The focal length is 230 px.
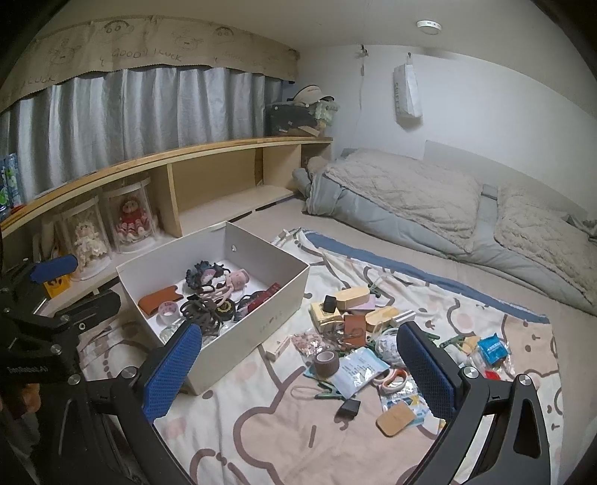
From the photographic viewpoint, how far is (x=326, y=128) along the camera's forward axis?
47.10 inches

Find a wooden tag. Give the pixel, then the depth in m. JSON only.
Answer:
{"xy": [396, 415], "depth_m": 0.270}

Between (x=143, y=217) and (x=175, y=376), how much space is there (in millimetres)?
738

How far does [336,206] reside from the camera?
924mm

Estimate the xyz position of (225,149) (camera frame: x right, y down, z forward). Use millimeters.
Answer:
(-259, -371, 706)

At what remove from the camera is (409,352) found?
0.295ft

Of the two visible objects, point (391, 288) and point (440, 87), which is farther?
point (440, 87)

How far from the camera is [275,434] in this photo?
0.853 ft

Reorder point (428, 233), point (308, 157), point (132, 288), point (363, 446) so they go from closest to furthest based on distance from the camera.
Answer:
point (363, 446), point (132, 288), point (428, 233), point (308, 157)

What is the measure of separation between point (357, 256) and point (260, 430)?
1.783 ft

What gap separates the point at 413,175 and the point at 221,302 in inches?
36.61

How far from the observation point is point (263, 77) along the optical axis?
1002mm

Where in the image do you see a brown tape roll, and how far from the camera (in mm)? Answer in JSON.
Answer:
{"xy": [326, 362], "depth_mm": 341}

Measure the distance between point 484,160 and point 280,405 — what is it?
1.32 m

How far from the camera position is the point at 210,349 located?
277 millimetres

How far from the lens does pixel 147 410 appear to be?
2.07 inches

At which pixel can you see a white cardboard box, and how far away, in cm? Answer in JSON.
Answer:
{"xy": [246, 335], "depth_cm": 34.7}

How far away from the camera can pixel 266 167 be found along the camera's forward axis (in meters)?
1.22

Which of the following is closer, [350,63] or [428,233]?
[428,233]

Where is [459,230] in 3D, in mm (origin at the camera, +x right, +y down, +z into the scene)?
(611, -101, 728)
